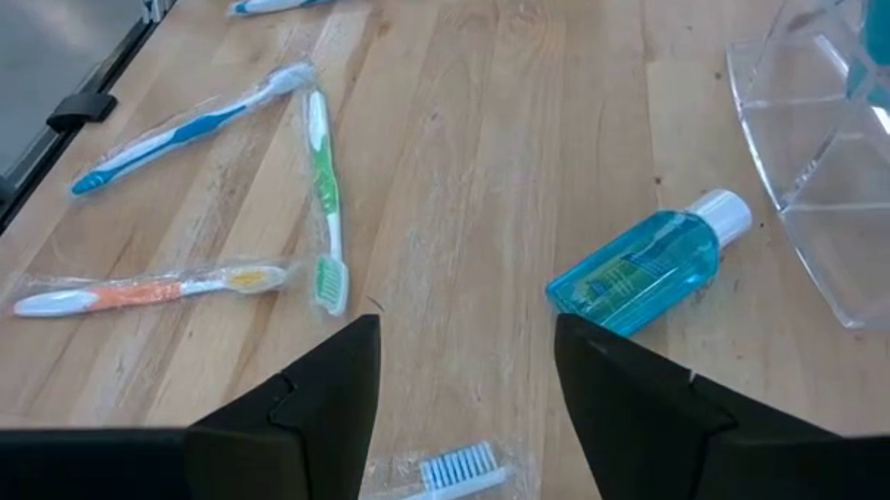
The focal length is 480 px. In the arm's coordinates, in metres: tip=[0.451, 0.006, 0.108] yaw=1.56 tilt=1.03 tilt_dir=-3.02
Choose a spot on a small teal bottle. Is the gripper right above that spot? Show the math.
Small teal bottle: at (633, 278)
Where the gripper would land: (503, 448)
Gap right in the image ~ 0.060 m
Gap up in the image ~ 0.057 m
Image right, in the arm's axes = (cos(yaw), sin(yaw)) = (cos(1.56), sin(1.56)) = (0.011, 1.000)
Image up, in the arm's axes = (-sin(yaw), cos(yaw)) = (-1.000, 0.011)
Move = gap right * image right + gap up * image up = 0.060 * (0.011, 1.000) + 0.057 * (-1.000, 0.011) = (-0.056, 0.061) m
New position = tip + move = (0.451, 0.006) + (-0.056, 0.061) = (0.395, 0.067) m
Distance to move = sqrt((-0.056)**2 + 0.061**2) = 0.083 m
Lined up (within 0.02 m)? 0.083 >= 0.02, so no
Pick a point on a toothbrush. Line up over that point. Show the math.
Toothbrush: at (290, 77)
Where the gripper would land: (503, 448)
Gap right in the image ~ -0.127 m
Gap up in the image ~ 0.260 m
Image right, in the arm's axes = (cos(yaw), sin(yaw)) = (cos(1.56), sin(1.56)) = (0.011, 1.000)
Image up, in the arm's axes = (-sin(yaw), cos(yaw)) = (-1.000, 0.011)
Move = gap right * image right + gap up * image up = -0.127 * (0.011, 1.000) + 0.260 * (-1.000, 0.011) = (-0.261, -0.124) m
New position = tip + move = (0.451, 0.006) + (-0.261, -0.124) = (0.190, -0.118) m
Distance to move = sqrt((-0.261)**2 + (-0.124)**2) = 0.289 m
Already lined up (within 0.02 m)? 0.289 >= 0.02, so no
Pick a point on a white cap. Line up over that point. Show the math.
White cap: at (721, 209)
Where the gripper would land: (503, 448)
Gap right in the image ~ 0.102 m
Gap up in the image ~ 0.084 m
Image right, in the arm's axes = (cos(yaw), sin(yaw)) = (cos(1.56), sin(1.56)) = (0.011, 1.000)
Image up, in the arm's axes = (-sin(yaw), cos(yaw)) = (-1.000, 0.011)
Move = gap right * image right + gap up * image up = 0.102 * (0.011, 1.000) + 0.084 * (-1.000, 0.011) = (-0.083, 0.103) m
New position = tip + move = (0.451, 0.006) + (-0.083, 0.103) = (0.368, 0.109) m
Distance to move = sqrt((-0.083)**2 + 0.103**2) = 0.132 m
Already lined up (within 0.02 m)? 0.132 >= 0.02, so no
